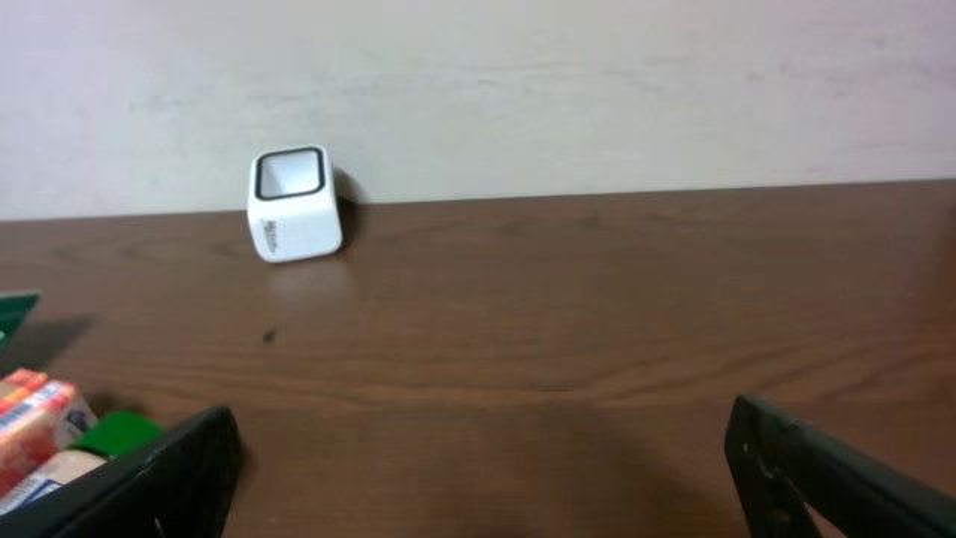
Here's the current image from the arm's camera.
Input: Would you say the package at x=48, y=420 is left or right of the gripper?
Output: Left.
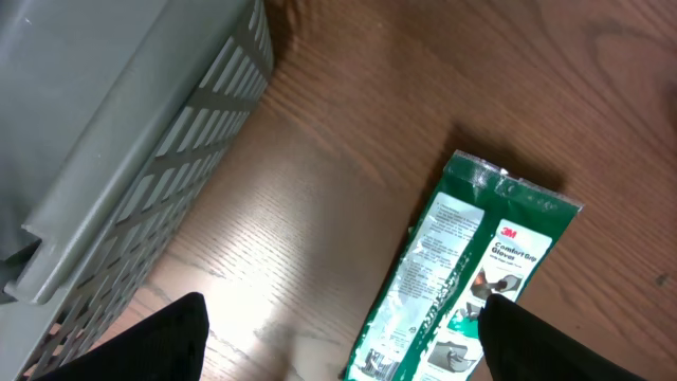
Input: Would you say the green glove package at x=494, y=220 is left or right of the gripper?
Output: Right.
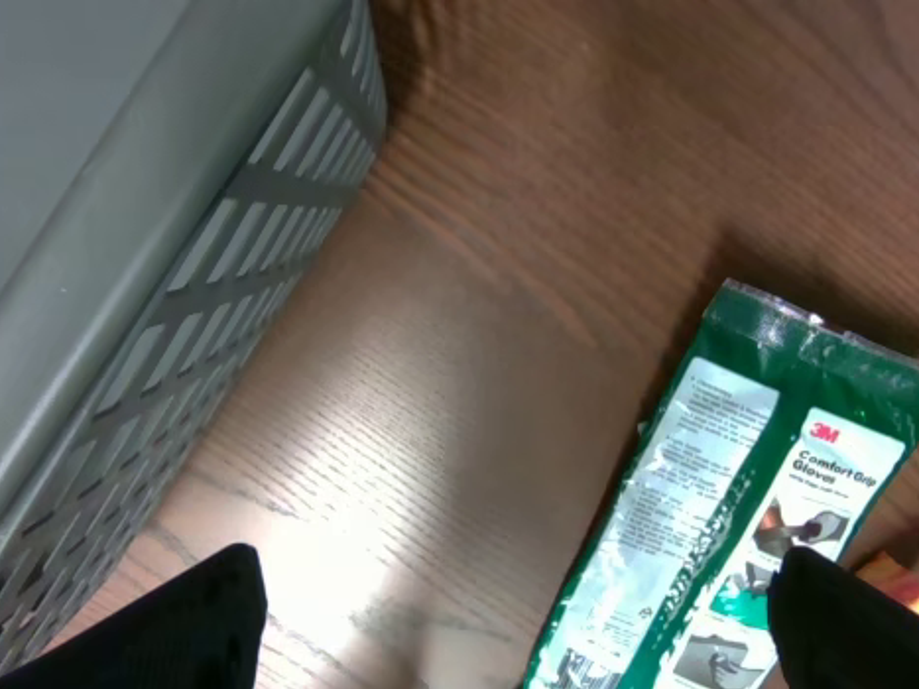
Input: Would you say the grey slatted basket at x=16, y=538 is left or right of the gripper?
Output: Left.
